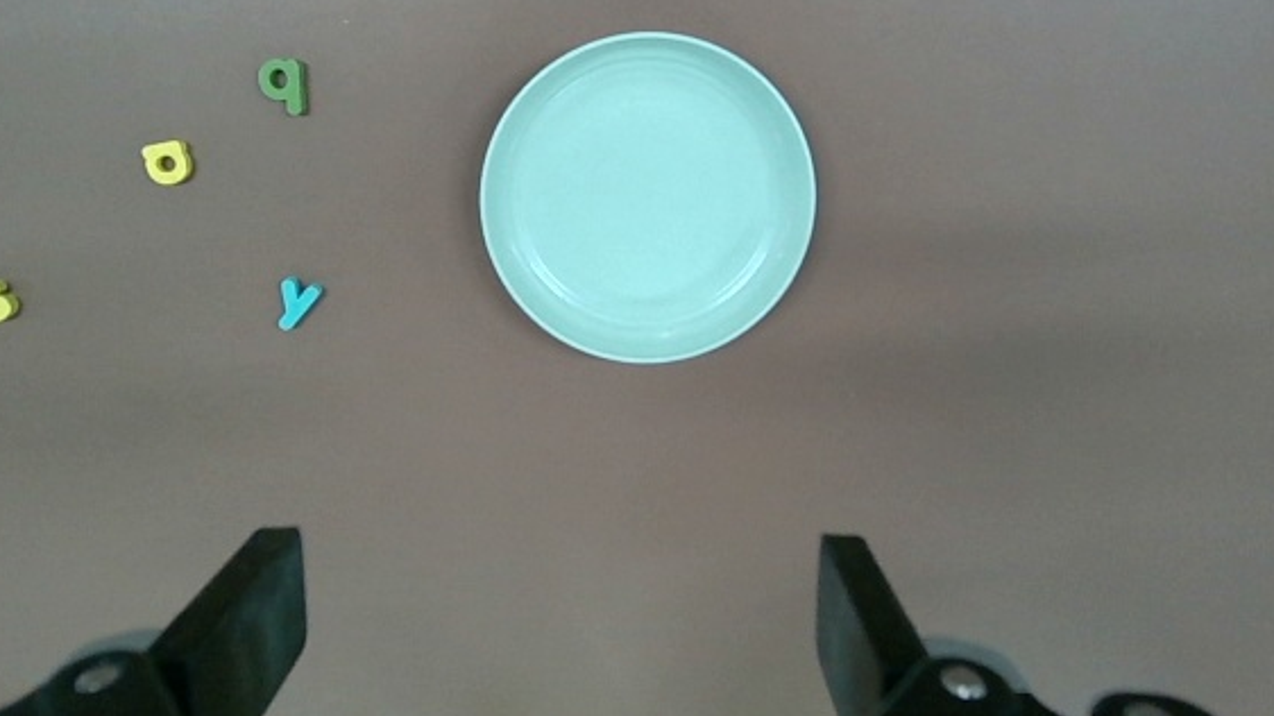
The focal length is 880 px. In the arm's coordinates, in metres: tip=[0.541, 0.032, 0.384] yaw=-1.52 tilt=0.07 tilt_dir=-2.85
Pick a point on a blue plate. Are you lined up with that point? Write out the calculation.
Blue plate: pixel (649, 186)
Where the gripper would land: (592, 219)
Offset right in the picture ≈ 0.035 m
Offset up in the picture ≈ 0.019 m
Picture right, in the arm's axes = (cos(yaw), sin(yaw)) = (cos(-1.52), sin(-1.52)) = (0.051, -0.999)
Picture up, in the arm's axes = (-sin(yaw), cos(yaw)) = (0.999, 0.051)
Move = offset right · picture right + offset up · picture up = 0.035 · (0.051, -0.999) + 0.019 · (0.999, 0.051) = (0.021, -0.034) m
Goal = tip + move = (0.541, 0.032) + (0.021, -0.034) = (0.562, -0.002) m
Length of the move = √(0.021² + (-0.034)²) = 0.040 m
Lined up (within 0.02 m)? 0.040 ≥ 0.02, so no
